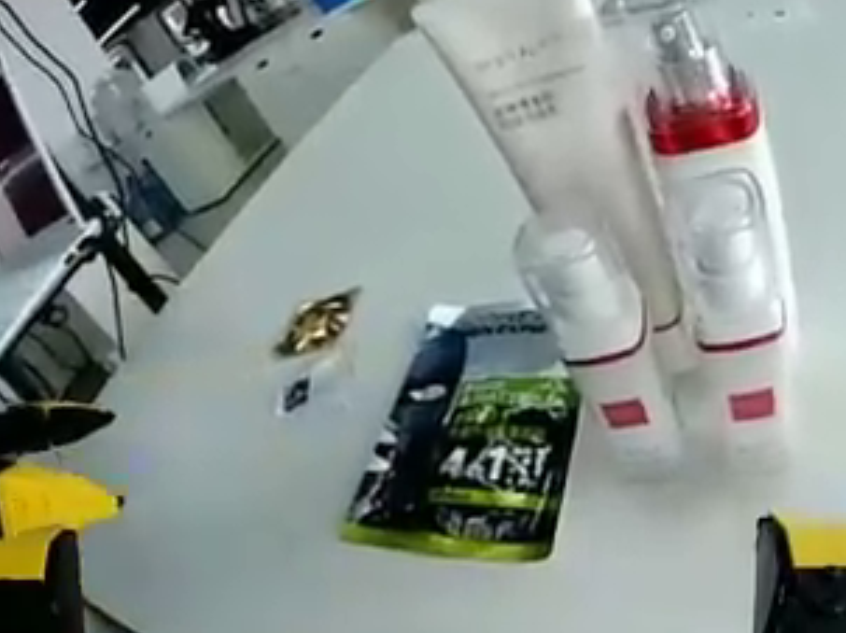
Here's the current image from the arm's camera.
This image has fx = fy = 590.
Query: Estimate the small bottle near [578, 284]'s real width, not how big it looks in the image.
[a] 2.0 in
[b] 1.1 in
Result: b
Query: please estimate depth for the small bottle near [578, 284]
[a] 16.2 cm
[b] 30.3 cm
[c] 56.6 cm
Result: a
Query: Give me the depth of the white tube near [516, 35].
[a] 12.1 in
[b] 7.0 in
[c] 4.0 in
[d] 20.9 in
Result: b
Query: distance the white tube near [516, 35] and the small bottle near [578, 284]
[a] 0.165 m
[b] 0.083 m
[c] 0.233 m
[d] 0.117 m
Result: b
